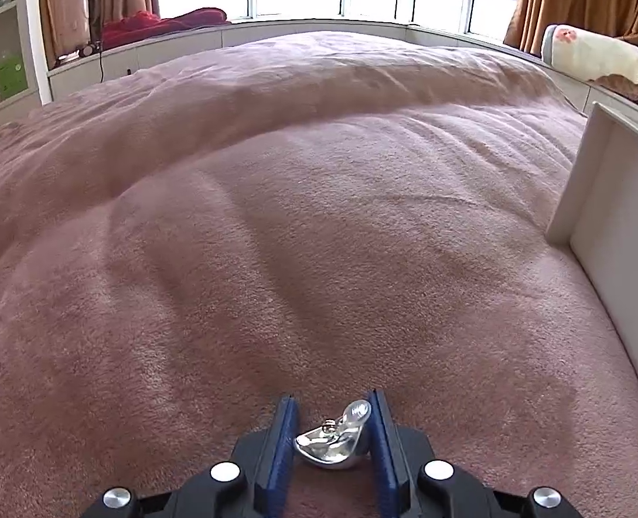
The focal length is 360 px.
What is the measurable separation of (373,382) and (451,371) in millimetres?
30

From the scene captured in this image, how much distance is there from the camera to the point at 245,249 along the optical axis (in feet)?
0.509

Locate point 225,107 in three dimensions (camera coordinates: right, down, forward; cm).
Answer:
(-7.4, -12.2, 26.2)

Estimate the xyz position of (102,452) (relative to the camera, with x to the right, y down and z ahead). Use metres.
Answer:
(-0.076, 0.062, 0.094)

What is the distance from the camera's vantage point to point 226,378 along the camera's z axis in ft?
0.384

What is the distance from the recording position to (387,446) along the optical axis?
89 mm

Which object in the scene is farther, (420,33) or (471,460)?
(420,33)

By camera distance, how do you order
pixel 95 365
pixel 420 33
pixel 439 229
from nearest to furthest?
pixel 95 365 < pixel 439 229 < pixel 420 33

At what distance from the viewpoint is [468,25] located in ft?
6.406

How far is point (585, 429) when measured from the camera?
0.099 meters

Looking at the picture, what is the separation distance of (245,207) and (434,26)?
9.194ft

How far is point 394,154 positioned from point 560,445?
7.14 inches

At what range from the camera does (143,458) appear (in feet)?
0.311

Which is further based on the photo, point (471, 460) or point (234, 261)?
point (234, 261)

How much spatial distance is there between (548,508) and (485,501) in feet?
0.053

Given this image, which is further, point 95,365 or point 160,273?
point 160,273

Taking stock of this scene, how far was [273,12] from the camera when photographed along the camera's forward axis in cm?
190.0

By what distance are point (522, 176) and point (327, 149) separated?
0.471 feet

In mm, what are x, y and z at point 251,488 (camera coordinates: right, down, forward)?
(-17, 55, 74)

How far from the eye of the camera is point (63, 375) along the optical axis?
10.9 cm

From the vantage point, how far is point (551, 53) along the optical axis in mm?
1104

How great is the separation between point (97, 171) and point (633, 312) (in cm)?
33.5

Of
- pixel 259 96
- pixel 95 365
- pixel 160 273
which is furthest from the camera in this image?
pixel 259 96
